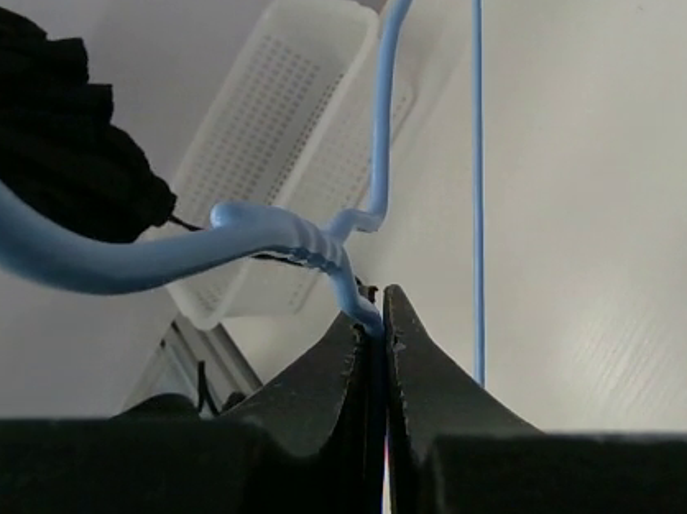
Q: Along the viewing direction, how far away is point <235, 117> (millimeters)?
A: 789 mm
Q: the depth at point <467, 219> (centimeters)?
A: 55.7 cm
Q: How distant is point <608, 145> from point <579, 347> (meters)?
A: 0.156 m
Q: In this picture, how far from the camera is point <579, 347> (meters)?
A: 0.443 m
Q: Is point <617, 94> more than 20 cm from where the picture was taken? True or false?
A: True
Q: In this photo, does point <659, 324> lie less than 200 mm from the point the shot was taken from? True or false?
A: False
